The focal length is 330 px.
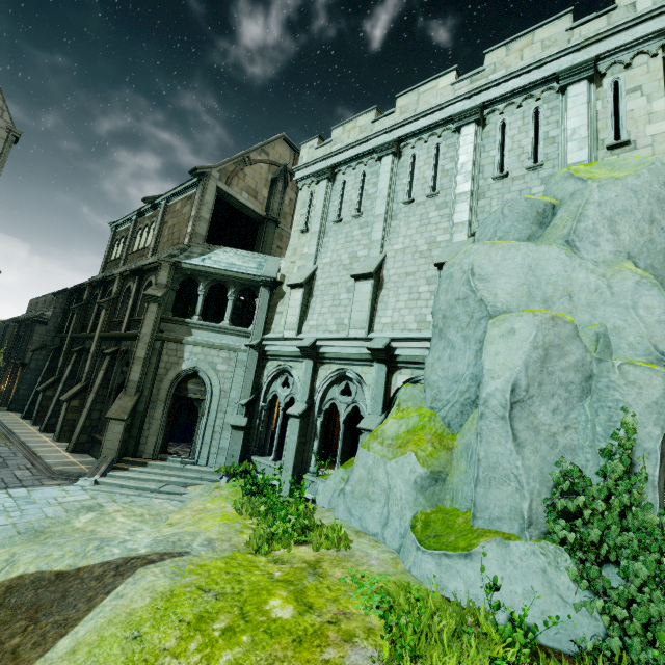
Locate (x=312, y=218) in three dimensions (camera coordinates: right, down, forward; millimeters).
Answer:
(-974, -5470, 15984)

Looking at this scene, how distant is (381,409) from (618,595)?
641 centimetres

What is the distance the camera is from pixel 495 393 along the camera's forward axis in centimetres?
618

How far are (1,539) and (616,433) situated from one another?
12.8 metres

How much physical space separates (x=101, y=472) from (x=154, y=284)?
311 inches

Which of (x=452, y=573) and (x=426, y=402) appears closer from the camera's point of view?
(x=452, y=573)

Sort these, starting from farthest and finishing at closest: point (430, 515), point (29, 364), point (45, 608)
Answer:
point (29, 364) → point (430, 515) → point (45, 608)

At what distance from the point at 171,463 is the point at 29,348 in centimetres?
2970

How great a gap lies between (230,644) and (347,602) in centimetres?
184

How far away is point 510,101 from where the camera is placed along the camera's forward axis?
1110 cm

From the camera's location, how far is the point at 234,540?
7.65m

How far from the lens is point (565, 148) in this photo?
955cm

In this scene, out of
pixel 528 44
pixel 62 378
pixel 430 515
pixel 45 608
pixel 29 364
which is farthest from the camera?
pixel 29 364

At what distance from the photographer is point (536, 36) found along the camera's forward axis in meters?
11.0

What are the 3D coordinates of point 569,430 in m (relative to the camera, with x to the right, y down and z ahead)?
(4.22, 1.75, 5.91)

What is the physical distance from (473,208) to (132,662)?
42.1ft

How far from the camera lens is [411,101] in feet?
44.7

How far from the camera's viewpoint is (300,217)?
16531mm

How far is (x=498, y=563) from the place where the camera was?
223 inches

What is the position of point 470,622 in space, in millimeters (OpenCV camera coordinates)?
(2193, 4626, 5297)

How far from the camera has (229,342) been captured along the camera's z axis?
15.3m

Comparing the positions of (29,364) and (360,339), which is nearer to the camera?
(360,339)
